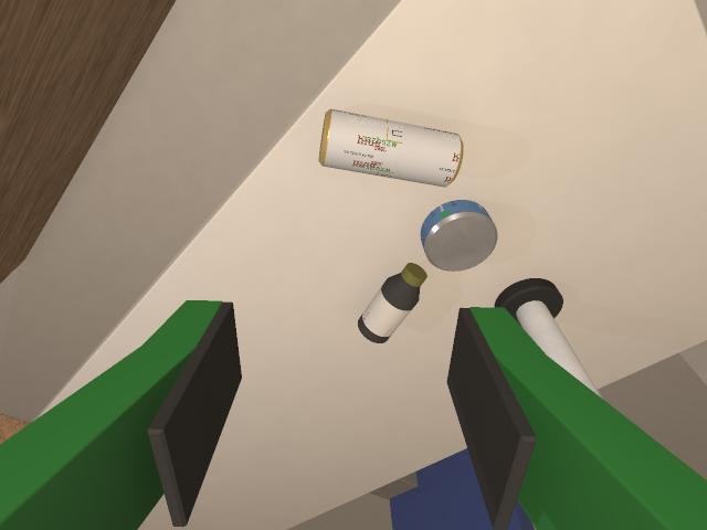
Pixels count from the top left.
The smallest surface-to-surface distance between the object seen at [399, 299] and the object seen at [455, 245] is 1.8 cm.
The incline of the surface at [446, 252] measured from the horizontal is 0°.
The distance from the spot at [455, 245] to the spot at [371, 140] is 16.7 cm.
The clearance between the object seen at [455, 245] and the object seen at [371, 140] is 3.9 cm.
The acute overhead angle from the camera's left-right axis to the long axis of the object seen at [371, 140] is 11°.
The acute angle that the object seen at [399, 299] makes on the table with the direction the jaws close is 66°.
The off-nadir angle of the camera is 39°.
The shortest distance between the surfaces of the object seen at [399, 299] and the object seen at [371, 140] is 11.6 cm.
